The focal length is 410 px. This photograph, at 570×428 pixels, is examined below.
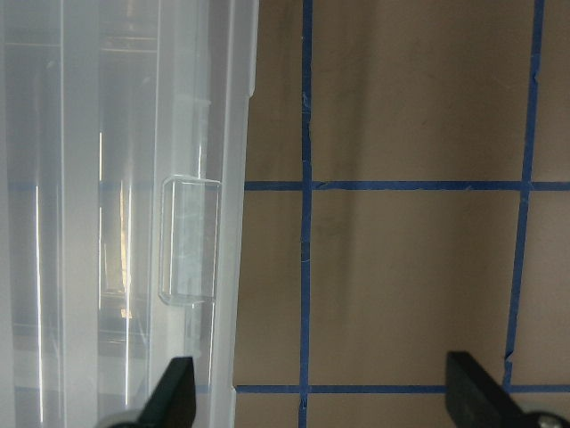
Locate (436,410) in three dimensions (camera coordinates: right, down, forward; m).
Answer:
(0.177, 0.232, 0.488)

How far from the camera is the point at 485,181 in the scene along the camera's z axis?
0.447 meters

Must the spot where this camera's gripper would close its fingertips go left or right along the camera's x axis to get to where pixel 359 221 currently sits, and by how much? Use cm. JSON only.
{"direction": "right", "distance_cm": 6.8}

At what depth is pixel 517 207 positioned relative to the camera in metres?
0.451

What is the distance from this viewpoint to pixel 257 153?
444 millimetres

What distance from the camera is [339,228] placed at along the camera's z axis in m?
0.456

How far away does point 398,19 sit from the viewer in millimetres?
422

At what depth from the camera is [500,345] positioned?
47.5 cm

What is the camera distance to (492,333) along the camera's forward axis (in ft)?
1.552

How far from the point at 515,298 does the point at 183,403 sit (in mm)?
445

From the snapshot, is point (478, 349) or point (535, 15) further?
point (478, 349)

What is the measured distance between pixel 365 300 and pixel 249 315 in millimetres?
132

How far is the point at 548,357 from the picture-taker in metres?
0.477

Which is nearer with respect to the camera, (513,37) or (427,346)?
(513,37)

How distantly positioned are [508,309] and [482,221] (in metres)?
0.108

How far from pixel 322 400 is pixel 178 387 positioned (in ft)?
1.331

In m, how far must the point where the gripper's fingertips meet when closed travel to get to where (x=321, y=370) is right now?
0.346

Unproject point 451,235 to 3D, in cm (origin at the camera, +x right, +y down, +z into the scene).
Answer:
(18.1, 2.4, 45.6)

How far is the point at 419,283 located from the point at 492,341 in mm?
111

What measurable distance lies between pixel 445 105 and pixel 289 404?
1.245 ft

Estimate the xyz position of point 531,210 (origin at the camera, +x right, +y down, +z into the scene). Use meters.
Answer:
(0.267, -0.003, 0.451)

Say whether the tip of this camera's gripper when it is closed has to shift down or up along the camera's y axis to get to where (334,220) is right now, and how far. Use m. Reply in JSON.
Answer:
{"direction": "up", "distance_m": 0.050}

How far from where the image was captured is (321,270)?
1.520ft

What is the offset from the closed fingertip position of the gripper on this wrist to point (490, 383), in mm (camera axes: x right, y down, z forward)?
(48, -8, -39)
